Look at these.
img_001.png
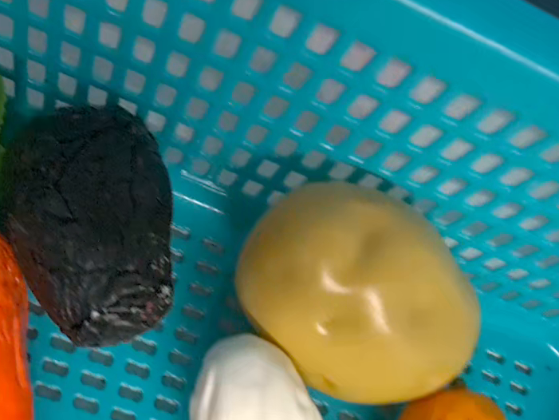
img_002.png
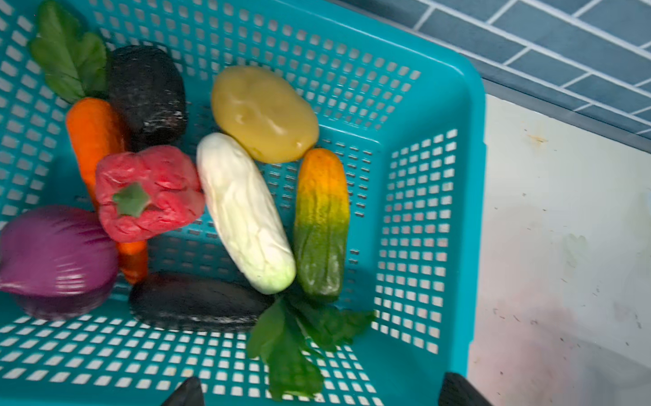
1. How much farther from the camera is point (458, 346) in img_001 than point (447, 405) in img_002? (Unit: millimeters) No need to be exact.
106 millimetres.
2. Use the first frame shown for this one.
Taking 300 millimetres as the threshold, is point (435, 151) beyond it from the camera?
No.
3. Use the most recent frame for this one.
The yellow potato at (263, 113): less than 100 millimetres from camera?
No.
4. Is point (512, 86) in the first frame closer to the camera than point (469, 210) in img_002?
Yes.
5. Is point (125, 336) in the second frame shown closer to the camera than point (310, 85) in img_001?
No.
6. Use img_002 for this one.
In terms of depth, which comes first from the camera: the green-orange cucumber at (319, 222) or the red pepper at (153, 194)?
The red pepper.
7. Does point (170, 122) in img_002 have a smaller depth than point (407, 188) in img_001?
No.
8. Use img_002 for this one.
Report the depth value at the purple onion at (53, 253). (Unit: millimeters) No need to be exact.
191 millimetres.
